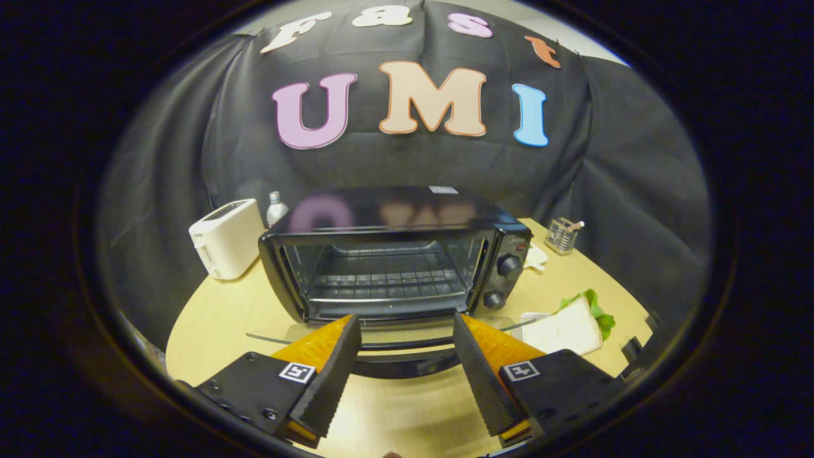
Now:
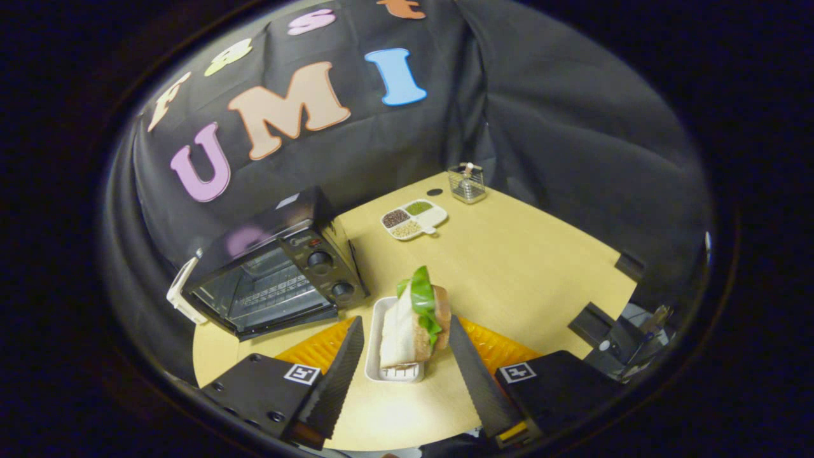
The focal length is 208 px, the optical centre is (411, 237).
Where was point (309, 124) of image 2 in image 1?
[448, 125]
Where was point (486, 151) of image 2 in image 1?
[563, 210]
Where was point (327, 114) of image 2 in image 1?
[467, 123]
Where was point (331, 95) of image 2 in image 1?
[477, 107]
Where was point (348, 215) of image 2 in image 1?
hidden
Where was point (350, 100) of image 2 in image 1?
[489, 120]
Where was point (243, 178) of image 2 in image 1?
[355, 143]
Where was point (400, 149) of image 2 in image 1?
[510, 183]
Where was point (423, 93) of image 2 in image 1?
[546, 141]
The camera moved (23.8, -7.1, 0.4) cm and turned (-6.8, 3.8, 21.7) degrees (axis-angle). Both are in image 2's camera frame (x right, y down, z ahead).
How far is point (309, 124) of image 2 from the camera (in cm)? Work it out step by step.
Match in image 1: (448, 125)
Lens distortion: too large to triangulate
Depth by eye ≈ 51.4 cm
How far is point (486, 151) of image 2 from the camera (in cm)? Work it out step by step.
Match in image 1: (563, 210)
Lens distortion: too large to triangulate
Depth by eye ≈ 83.8 cm
